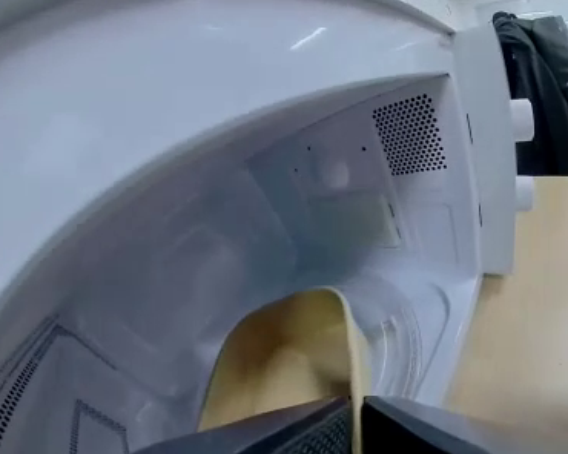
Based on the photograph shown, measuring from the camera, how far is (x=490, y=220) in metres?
0.164

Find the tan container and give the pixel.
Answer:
(275, 361)

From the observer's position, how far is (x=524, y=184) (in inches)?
5.69

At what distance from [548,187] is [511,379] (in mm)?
389

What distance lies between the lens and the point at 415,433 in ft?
0.144

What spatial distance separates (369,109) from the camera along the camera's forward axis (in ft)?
0.557

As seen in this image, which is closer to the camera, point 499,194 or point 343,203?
point 499,194

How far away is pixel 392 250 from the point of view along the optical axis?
0.227 meters

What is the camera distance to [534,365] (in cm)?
9.7

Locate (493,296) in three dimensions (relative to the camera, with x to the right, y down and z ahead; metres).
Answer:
(0.223, 0.066, 0.176)

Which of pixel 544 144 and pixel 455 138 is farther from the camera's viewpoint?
pixel 544 144

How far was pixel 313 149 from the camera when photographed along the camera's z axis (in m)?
0.232

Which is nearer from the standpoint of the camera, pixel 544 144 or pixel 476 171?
pixel 476 171

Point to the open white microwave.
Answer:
(163, 140)

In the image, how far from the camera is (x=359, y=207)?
22.9 cm

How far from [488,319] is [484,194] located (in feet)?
0.424

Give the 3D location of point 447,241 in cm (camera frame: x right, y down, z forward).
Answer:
(14.6, 0.7, 17.7)

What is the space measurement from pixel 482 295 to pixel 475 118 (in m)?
0.184

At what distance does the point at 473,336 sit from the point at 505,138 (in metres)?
0.185
